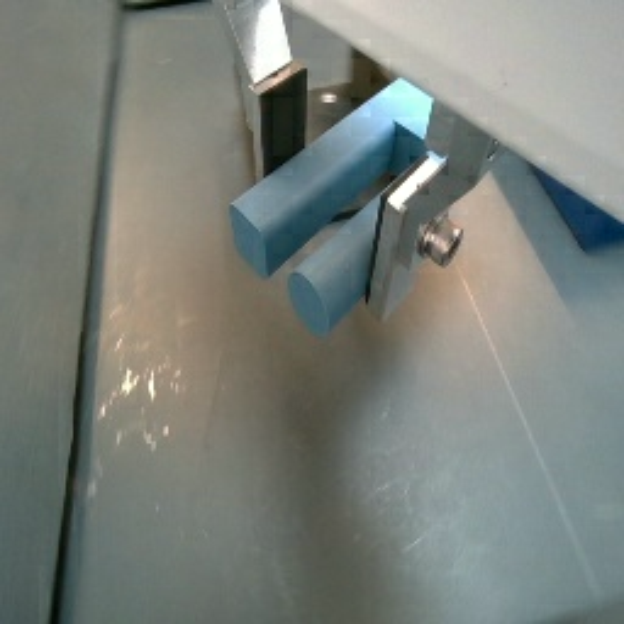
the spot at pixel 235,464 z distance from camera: 8 in
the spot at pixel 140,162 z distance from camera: 13 in
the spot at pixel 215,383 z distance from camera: 9 in
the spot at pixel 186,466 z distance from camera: 8 in
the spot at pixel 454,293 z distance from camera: 10 in
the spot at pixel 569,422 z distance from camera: 8 in
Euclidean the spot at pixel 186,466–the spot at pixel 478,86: 8 in
